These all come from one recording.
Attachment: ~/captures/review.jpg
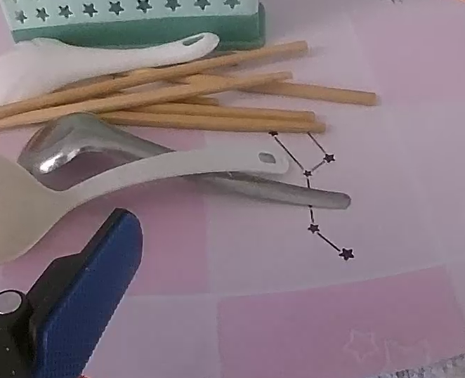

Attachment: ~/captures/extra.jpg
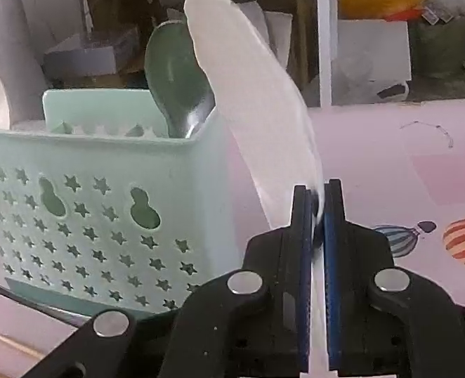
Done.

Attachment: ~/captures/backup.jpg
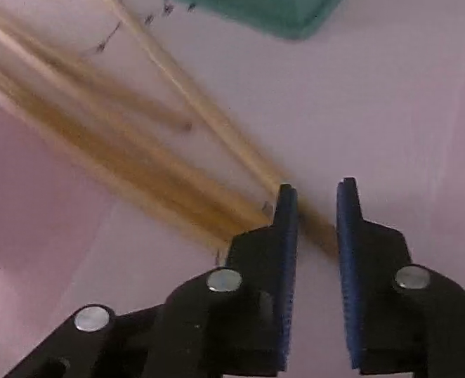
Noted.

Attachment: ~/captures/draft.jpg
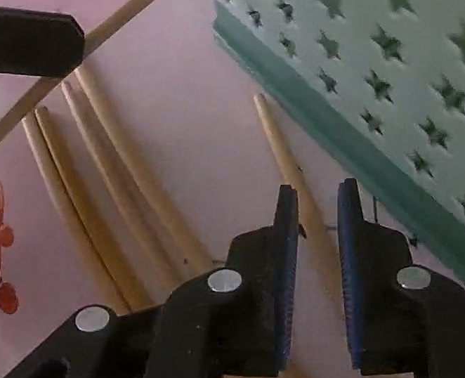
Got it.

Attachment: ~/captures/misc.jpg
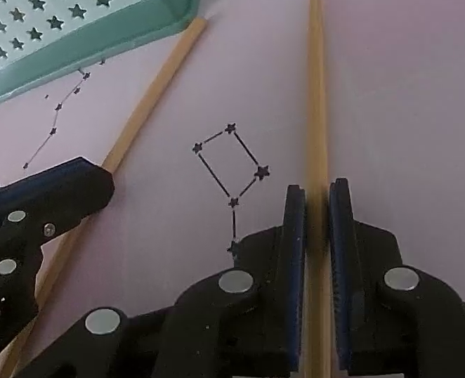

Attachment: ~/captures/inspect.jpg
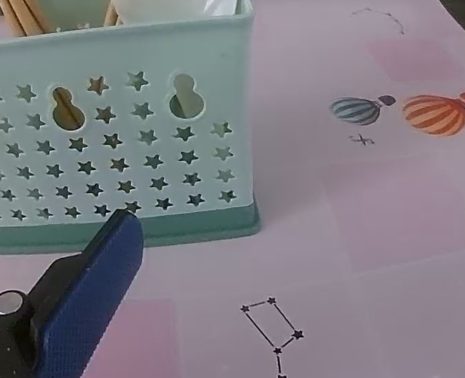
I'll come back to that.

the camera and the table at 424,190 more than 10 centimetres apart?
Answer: Yes
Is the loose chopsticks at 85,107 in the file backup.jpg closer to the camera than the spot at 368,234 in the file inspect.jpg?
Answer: Yes
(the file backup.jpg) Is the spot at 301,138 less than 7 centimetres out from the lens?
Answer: No
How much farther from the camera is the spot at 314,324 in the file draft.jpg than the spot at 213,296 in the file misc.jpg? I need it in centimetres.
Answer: 6.5 centimetres
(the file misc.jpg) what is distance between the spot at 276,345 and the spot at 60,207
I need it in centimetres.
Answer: Approx. 11.1 centimetres
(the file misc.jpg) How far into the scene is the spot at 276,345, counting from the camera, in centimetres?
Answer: Approx. 6.9 centimetres
